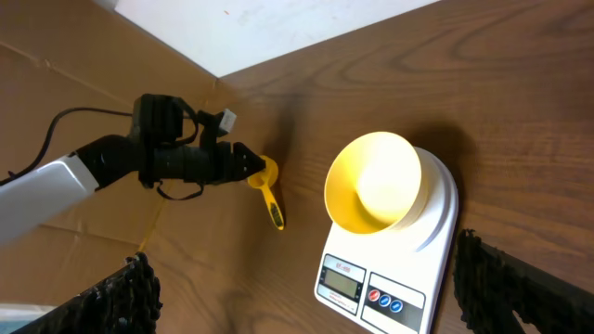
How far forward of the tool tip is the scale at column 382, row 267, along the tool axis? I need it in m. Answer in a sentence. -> Counting only the direction the gripper points, the scale at column 382, row 267 is ahead of the jaw tips by 0.193 meters.
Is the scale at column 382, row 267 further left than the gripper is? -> No.
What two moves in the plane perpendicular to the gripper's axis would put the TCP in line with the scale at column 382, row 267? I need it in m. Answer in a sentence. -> In the tool frame, pointing the fingers straight at the scale at column 382, row 267 calls for a shift of 0.100 meters right and 0.178 meters down.
